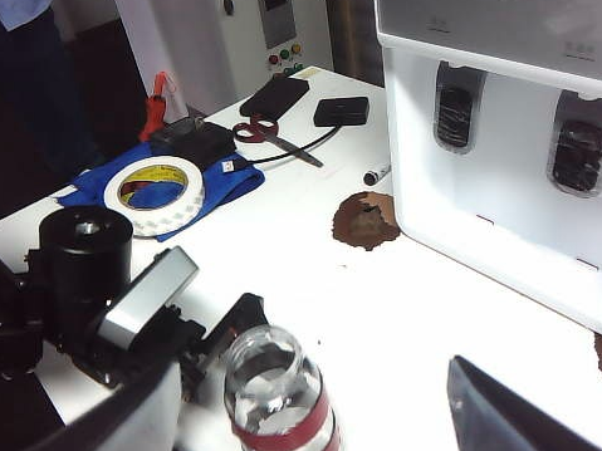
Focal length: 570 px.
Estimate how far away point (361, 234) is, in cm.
61.4
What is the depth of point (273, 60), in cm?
203.1
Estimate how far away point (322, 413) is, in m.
0.37
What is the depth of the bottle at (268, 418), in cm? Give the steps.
Actual size ~ 6.3 cm
Endpoints: (234, 430), (327, 399)
Size in the image = sqrt((327 - 234)**2 + (430 - 399)**2) = 98 px
Depth = focal length * actual size / size in the image = 570 * 6.3 / 98 = 36.6 cm
